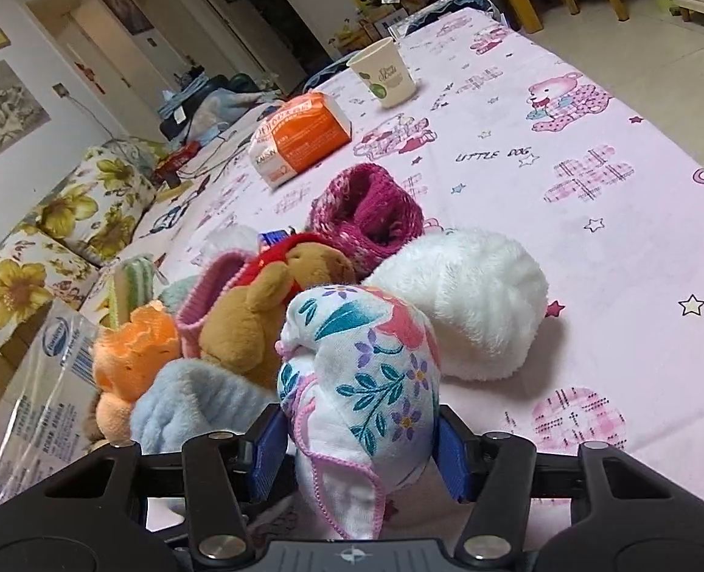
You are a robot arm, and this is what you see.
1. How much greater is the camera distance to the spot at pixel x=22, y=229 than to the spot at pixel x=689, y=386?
Around 0.927m.
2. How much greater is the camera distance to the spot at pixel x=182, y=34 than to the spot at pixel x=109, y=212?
Around 1.721m.
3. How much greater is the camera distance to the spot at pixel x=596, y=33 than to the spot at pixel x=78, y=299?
Around 0.196m.
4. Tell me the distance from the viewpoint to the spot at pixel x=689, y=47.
Around 0.873m.
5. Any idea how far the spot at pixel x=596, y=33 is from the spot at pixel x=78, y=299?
Around 1.848m.
